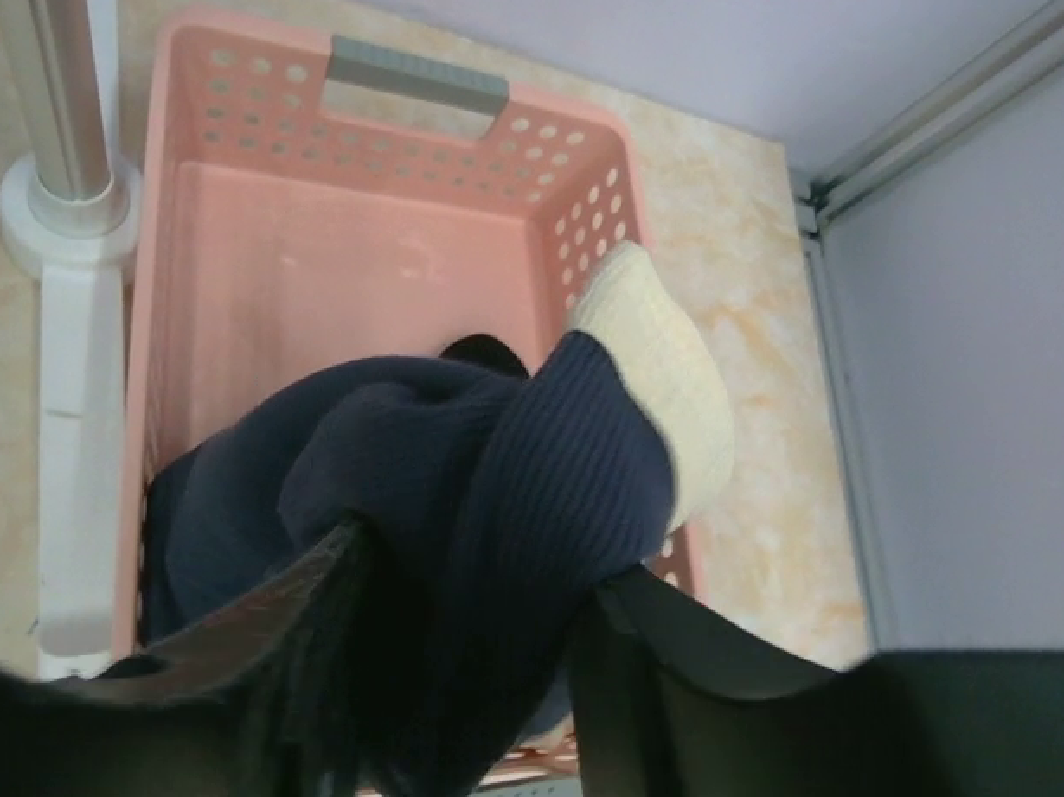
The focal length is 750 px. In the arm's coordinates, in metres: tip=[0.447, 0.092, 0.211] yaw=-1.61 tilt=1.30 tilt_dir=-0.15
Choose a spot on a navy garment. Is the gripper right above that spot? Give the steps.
Navy garment: pixel (500, 472)
Where the gripper would land: (473, 521)
Gap right in the picture ≈ -0.011 m (measured parallel to the ground, though from here the point appears right of the landing spot)
Gap up in the picture ≈ -0.003 m
Picture right, in the arm's axes = (cos(yaw), sin(yaw)) = (cos(-1.61), sin(-1.61)) = (-0.039, -0.999)
Picture up, in the arm's axes = (-sin(yaw), cos(yaw)) = (0.999, -0.039)
Move = gap right × picture right + gap up × picture up = -0.011 × (-0.039, -0.999) + (-0.003) × (0.999, -0.039) = (-0.003, 0.011) m
Target = tip + move = (0.447, 0.092) + (-0.003, 0.011) = (0.444, 0.103) m
Distance to move = √((-0.003)² + 0.011²) = 0.011 m
Lined up (within 0.02 m)? 0.011 < 0.02, so yes
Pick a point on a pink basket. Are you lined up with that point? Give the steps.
Pink basket: pixel (353, 235)
Where the gripper would land: (473, 521)
Gap right in the picture ≈ 0.001 m
Gap up in the picture ≈ 0.191 m
Picture right, in the arm's axes = (cos(yaw), sin(yaw)) = (cos(-1.61), sin(-1.61)) = (-0.039, -0.999)
Picture up, in the arm's axes = (-sin(yaw), cos(yaw)) = (0.999, -0.039)
Move = gap right × picture right + gap up × picture up = 0.001 × (-0.039, -0.999) + 0.191 × (0.999, -0.039) = (0.191, -0.008) m
Target = tip + move = (0.447, 0.092) + (0.191, -0.008) = (0.638, 0.084) m
Distance to move = √(0.191² + (-0.008)²) = 0.191 m
Lined up (within 0.02 m)? 0.191 ≥ 0.02, so no
